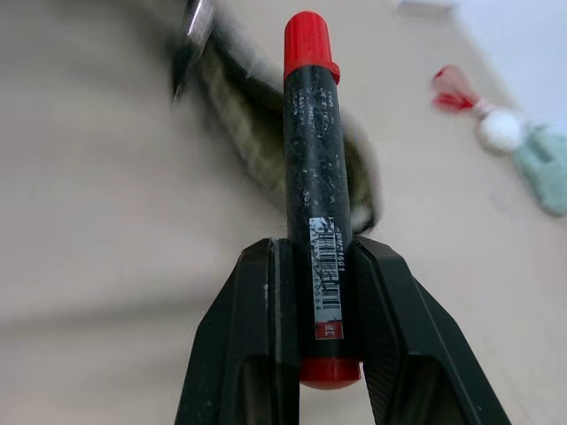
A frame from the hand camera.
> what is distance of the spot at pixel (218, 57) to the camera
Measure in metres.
0.240 m
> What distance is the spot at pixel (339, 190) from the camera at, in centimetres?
9.5 cm
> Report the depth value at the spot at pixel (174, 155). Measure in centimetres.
21.5 cm
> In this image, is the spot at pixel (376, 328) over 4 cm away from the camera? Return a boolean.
True
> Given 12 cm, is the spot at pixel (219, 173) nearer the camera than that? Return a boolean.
False
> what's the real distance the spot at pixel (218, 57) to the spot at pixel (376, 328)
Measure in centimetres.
22.4 cm
